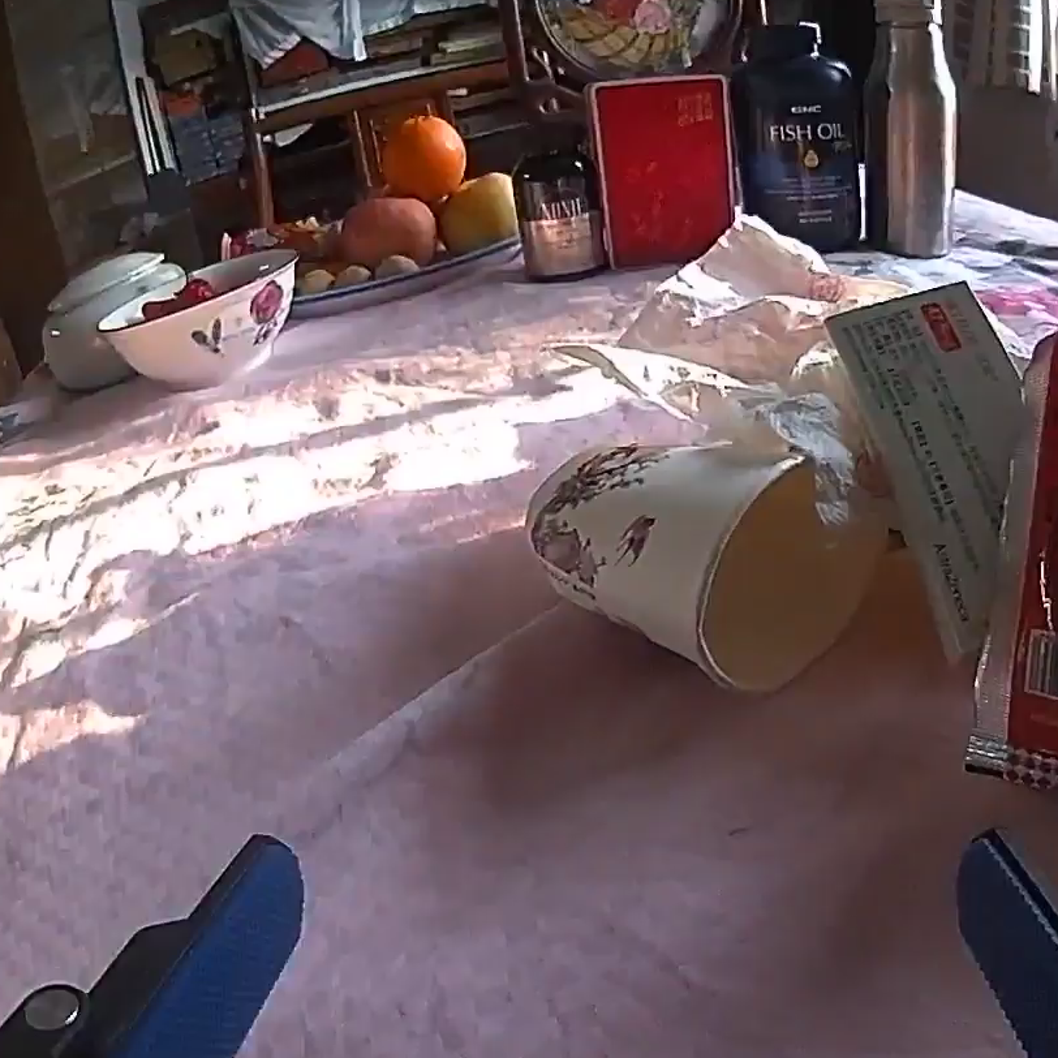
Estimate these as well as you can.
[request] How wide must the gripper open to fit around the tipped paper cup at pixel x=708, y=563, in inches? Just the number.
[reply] 2.4
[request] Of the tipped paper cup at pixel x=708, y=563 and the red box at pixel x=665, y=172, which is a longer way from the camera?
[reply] red box
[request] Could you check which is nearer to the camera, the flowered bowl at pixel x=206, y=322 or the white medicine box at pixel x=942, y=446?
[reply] white medicine box
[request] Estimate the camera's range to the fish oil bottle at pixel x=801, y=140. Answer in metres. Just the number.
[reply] 0.484
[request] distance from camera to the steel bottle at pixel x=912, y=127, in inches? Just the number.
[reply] 19.1
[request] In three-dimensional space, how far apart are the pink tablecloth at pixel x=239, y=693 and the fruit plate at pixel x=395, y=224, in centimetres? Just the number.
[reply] 47.0
